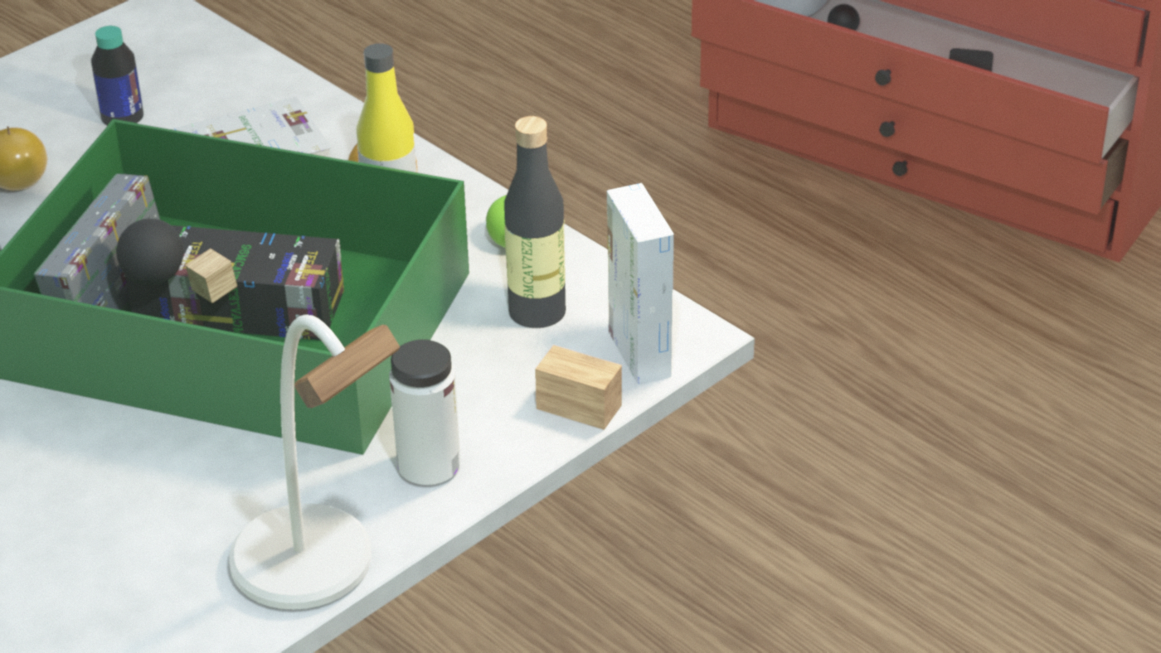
- Which lies at a shorter distance from the camera: the jar at <425, 412> or the spot at <1009, 142>?
= jar at <425, 412>
- Along the viewing direction, how far away is the block at <578, 387>? [m] Digits only.
= 2.21
- depth of the spot at <522, 596> relative to the bottle at <534, 234>, how much more
[m] Digits only.
= 1.05
- Of the ball at <149, 251> and the spot at <1017, 256>, which is a longer way from the camera?
= spot at <1017, 256>
